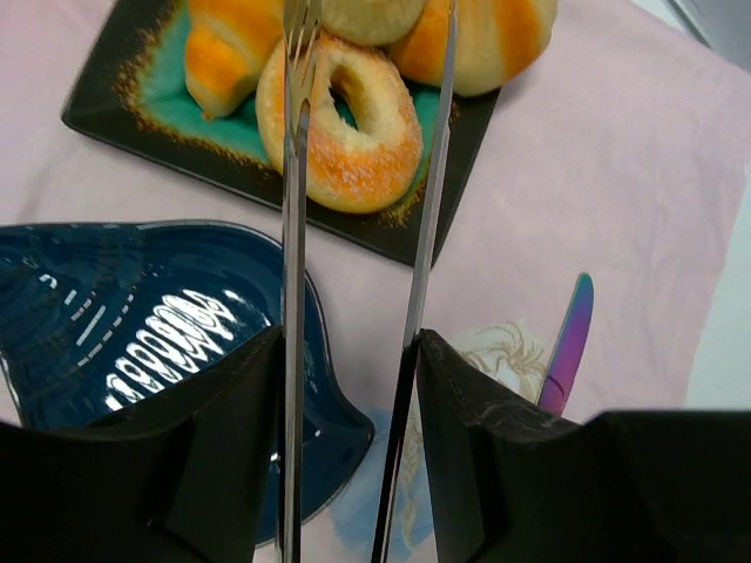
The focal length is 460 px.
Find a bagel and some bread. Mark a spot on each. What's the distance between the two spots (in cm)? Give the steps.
Bagel: pixel (364, 22), depth ≈ 21.1 cm
Bread: pixel (236, 34), depth ≈ 22.4 cm
Offset across the image ≈ 6.3 cm
Depth offset = 22.4 − 21.1 = 1.3 cm
Straight-line distance = √(offset across the image² + depth offset²) = √(6.3² + 1.3²) = 6.4 cm
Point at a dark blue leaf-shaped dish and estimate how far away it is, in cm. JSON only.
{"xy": [119, 311], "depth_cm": 22.7}
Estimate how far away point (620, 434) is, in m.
0.035
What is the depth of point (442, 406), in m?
0.095
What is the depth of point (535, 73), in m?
0.291
